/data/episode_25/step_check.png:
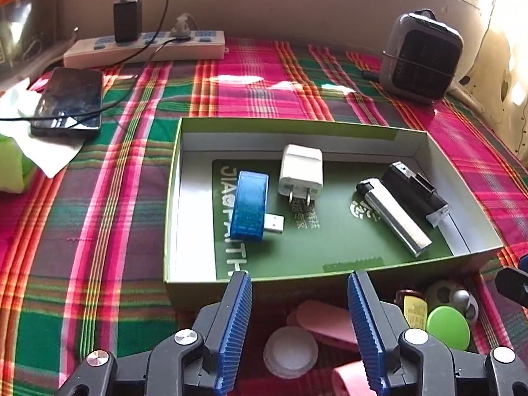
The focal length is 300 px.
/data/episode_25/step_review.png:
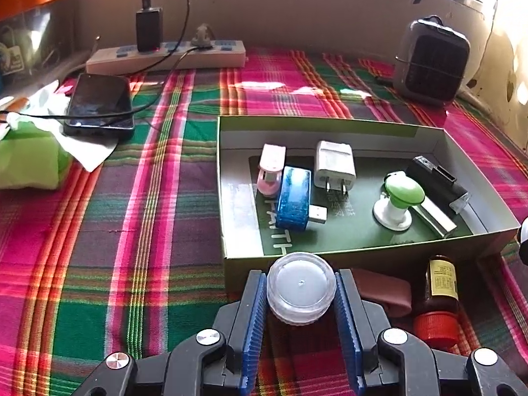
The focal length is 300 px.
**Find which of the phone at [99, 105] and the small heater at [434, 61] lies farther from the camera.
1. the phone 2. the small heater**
2

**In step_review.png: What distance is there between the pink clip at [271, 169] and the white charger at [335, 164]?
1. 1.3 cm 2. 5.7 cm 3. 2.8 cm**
2

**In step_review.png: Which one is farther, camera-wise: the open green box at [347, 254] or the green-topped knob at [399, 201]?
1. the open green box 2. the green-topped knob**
2

